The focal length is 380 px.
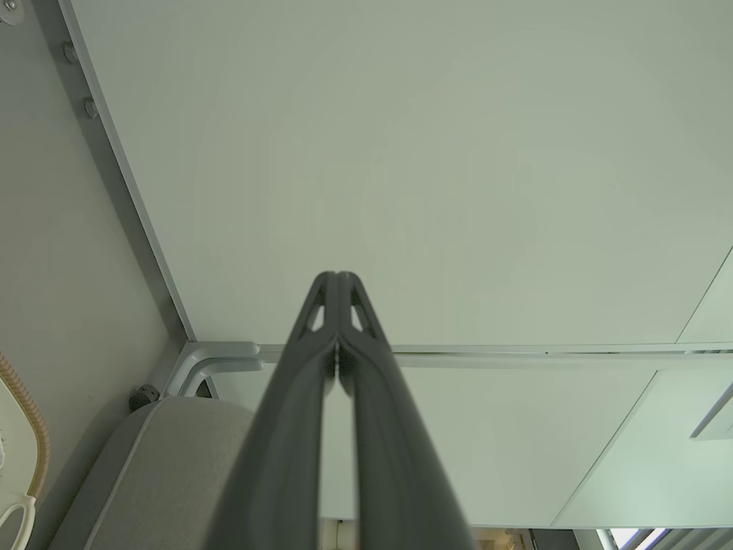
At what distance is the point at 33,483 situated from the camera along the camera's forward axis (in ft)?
1.21

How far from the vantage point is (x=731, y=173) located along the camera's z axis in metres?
0.62

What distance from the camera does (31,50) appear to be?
1.583 feet

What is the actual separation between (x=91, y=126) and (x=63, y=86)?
79mm

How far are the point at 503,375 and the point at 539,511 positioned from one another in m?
0.73

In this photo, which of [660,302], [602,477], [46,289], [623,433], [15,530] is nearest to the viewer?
[15,530]

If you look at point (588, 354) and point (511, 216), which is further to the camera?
point (588, 354)

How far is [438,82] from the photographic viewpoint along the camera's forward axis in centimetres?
54.7

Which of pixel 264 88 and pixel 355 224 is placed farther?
pixel 355 224

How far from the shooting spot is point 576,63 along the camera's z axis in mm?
526

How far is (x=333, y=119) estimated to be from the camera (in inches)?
22.81

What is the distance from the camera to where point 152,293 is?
32.29 inches

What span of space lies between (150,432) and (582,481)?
1211 millimetres

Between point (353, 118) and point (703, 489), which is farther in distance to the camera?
point (703, 489)

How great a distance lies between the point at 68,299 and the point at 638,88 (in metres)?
0.93

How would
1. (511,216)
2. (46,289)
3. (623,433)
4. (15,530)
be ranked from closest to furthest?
(15,530), (46,289), (511,216), (623,433)

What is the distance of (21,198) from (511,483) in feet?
4.66

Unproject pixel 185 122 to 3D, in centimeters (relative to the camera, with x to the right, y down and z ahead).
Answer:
(-29.4, -25.0, 57.4)

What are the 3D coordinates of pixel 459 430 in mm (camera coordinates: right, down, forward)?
(249, 421, 1057)

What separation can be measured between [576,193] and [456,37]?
320 millimetres

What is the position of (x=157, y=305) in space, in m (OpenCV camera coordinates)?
(-0.494, 0.074, 0.840)

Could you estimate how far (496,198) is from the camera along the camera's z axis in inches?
25.64

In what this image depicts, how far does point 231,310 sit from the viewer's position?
816mm
